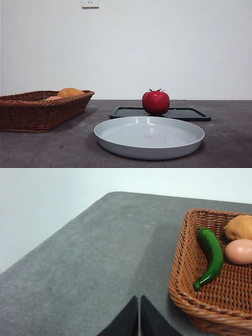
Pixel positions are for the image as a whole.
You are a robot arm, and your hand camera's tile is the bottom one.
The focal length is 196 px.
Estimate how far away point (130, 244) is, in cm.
40.9
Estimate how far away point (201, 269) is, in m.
0.33
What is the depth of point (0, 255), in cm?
92.9
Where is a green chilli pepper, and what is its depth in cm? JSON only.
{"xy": [212, 256], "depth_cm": 32.6}
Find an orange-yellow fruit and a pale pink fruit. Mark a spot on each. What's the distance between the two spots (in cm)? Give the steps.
Orange-yellow fruit: pixel (250, 229), depth ≈ 35.1 cm
Pale pink fruit: pixel (242, 251), depth ≈ 32.4 cm
Offset in the image plane ≈ 4.8 cm
Depth offset = 35.1 - 32.4 = 2.7 cm
Straight-line distance = sqrt(offset in the image plane^2 + depth offset^2) = sqrt(4.8^2 + 2.7^2) = 5.5 cm
